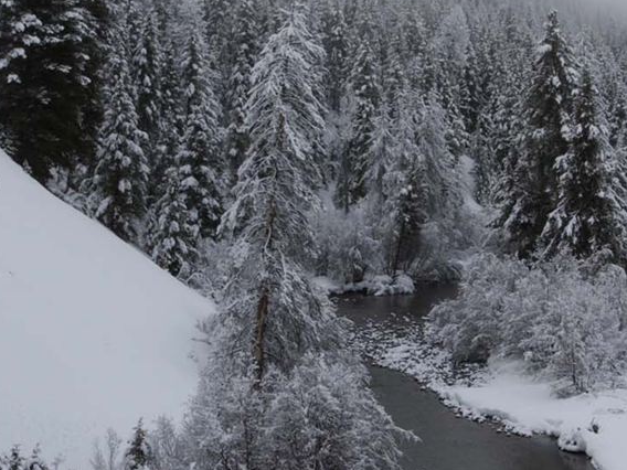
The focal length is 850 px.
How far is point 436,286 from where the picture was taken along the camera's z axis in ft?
190

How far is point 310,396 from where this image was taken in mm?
18129

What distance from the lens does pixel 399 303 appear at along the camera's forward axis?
53.0m

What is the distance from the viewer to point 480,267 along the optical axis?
40511 millimetres

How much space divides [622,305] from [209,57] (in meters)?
34.0

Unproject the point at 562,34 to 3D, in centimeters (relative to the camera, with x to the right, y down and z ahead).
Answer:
(1275, -1027, 4305)

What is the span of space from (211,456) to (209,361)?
521cm

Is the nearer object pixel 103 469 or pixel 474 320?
pixel 103 469

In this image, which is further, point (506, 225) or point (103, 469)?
point (506, 225)

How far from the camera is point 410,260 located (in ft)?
191

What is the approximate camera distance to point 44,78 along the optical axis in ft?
116

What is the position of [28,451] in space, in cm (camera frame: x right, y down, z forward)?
(-612, 463, 1841)

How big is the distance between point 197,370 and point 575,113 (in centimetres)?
2461

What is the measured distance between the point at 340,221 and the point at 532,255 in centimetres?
1943

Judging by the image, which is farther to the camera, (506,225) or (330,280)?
(330,280)

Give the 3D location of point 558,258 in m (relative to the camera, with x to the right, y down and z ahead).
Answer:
(11.19, 1.05, 39.27)

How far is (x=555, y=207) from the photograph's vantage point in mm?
42055

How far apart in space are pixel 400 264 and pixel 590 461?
31.1m

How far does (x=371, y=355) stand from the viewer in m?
40.6

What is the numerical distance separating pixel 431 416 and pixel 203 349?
9.43m

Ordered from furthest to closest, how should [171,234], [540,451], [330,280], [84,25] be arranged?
[330,280] > [171,234] > [84,25] > [540,451]

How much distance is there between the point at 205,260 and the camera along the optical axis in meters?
43.3

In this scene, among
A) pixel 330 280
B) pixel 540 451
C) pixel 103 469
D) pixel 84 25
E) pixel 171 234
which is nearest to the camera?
pixel 103 469
